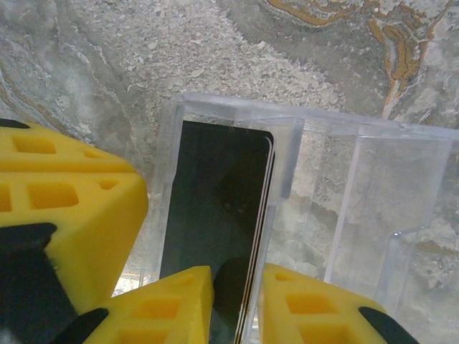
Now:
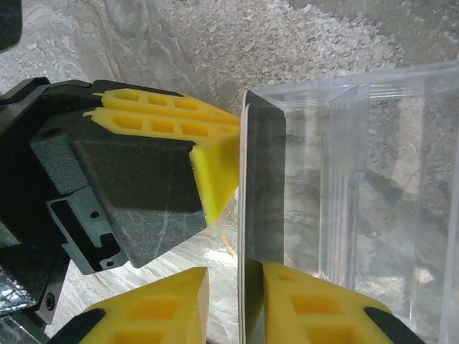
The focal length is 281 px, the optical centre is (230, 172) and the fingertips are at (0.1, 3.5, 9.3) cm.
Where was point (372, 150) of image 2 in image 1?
[317, 184]
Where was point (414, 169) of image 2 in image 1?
[355, 202]
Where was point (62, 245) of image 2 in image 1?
out of view
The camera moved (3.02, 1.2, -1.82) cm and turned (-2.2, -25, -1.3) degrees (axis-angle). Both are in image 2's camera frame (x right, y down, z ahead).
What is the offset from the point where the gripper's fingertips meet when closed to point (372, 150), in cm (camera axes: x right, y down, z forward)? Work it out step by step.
Same point in image 1: (317, 184)
Lens distortion: small
Without the rotation = (317, 184) rotated by (2.2, 25, 1.3) degrees = (484, 179)
Disparity in x = 484 - 372 = 112 px
Pixels from centre = 484 - 230 = 254 px
Depth = (focal length * move right - pixels from centre * move ahead) / disparity = (281 * 3.02 - 254 * (-1.82)) / 112 = (848.62 - (-462.28)) / 112 = 1310.9 / 112 = 11.7 cm
Right of the camera = (x - centre x) * depth / focal length = (372 - 230) * 11.7 / 281 = 5.9 cm
Down from the camera = (y - centre y) * depth / focal length = (150 - 172) * 11.7 / 281 = -0.9 cm
Offset = (right, down, depth) - fingertips = (5.9, -0.9, 11.7) - (0.1, 3.5, 9.3) = (5.8, -4.4, 2.4) cm
Is that point where the fingertips would close? no
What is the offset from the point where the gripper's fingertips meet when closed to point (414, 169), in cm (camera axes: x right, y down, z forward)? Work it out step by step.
Same point in image 1: (355, 202)
Lens distortion: small
Without the rotation = (355, 202) rotated by (2.2, 25, 1.3) degrees = (551, 206)
Disparity in x = 551 - 414 = 137 px
Pixels from centre = 551 - 230 = 321 px
Depth = (focal length * move right - pixels from centre * move ahead) / disparity = (281 * 3.02 - 321 * (-1.82)) / 137 = (848.62 - (-584.22)) / 137 = 1432.84 / 137 = 10.5 cm
Right of the camera = (x - centre x) * depth / focal length = (414 - 230) * 10.5 / 281 = 6.9 cm
Down from the camera = (y - centre y) * depth / focal length = (169 - 172) * 10.5 / 281 = -0.1 cm
Offset = (right, down, depth) - fingertips = (6.9, -0.1, 10.5) - (0.1, 3.5, 9.3) = (6.8, -3.6, 1.2) cm
Is that point where the fingertips would close? no
